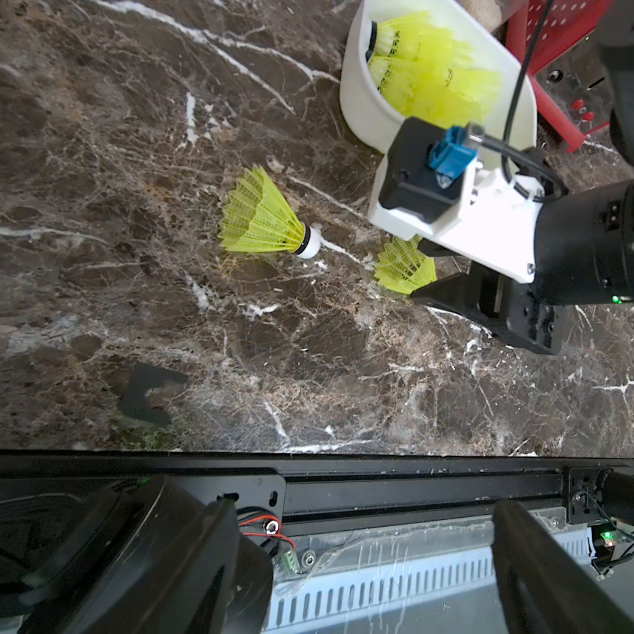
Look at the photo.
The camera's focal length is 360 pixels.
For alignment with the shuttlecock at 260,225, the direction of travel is left.
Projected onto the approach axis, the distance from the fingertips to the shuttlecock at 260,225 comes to 0.19 m.
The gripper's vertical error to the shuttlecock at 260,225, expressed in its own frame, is 0.03 m up.
